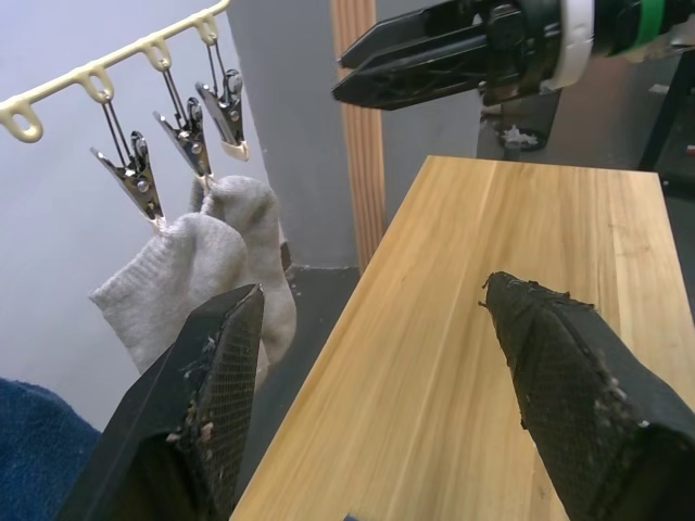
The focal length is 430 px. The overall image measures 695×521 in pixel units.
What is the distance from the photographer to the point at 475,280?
0.396 meters

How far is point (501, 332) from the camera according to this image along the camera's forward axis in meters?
0.099

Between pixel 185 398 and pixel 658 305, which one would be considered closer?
pixel 185 398

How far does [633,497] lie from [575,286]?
35.9cm

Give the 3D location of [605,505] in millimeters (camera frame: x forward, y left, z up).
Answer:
(62, -39, -37)

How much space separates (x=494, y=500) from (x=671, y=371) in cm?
16.7

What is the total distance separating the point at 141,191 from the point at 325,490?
0.215 metres

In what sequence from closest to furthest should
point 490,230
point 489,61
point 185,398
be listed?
1. point 185,398
2. point 489,61
3. point 490,230

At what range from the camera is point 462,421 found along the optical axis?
296mm

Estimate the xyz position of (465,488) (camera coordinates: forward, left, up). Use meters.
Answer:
(0.265, -0.076, -0.145)

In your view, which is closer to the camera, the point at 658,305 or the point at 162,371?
the point at 162,371

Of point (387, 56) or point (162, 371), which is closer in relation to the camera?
point (162, 371)

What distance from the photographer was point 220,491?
6.6cm

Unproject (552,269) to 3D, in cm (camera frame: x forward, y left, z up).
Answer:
(39.6, -19.3, -1.1)

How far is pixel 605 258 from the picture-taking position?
39.7 centimetres

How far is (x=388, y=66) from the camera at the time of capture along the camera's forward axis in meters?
0.183

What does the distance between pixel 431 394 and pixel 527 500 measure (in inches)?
3.46

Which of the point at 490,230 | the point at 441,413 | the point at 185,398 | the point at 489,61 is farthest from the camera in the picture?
the point at 490,230

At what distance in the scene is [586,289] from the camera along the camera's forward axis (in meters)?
0.372

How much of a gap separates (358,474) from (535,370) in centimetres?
23.6

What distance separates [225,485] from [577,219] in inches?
18.42

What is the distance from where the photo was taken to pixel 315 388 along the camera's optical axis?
331 mm

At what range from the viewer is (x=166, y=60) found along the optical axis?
237mm
